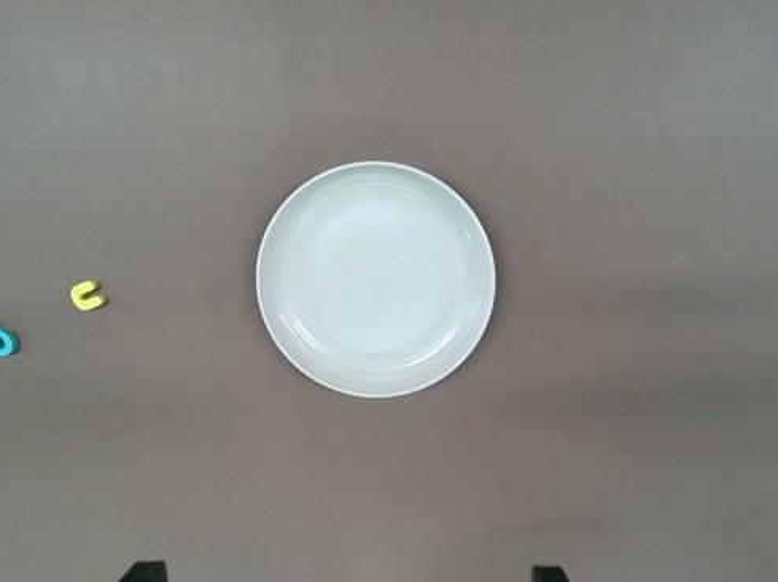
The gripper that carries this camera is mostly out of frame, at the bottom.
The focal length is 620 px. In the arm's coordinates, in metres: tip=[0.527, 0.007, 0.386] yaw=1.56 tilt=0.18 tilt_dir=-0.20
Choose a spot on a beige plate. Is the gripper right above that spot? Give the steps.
Beige plate: pixel (377, 279)
Spot straight below the gripper: (392, 297)
Gap right in the image ≈ -0.012 m
Gap up in the image ≈ 0.016 m
Image right, in the arm's axes = (cos(yaw), sin(yaw)) = (cos(1.56), sin(1.56)) = (0.011, 1.000)
Image up, in the arm's axes = (-sin(yaw), cos(yaw)) = (-1.000, 0.011)
Move = gap right × image right + gap up × image up = -0.012 × (0.011, 1.000) + 0.016 × (-1.000, 0.011) = (-0.016, -0.012) m
Goal = tip + move = (0.527, 0.007) + (-0.016, -0.012) = (0.511, -0.005) m
Length of the move = √((-0.016)² + (-0.012)²) = 0.02000 m
Lined up (within 0.02 m)? 0.02000 ≥ 0.02, so no
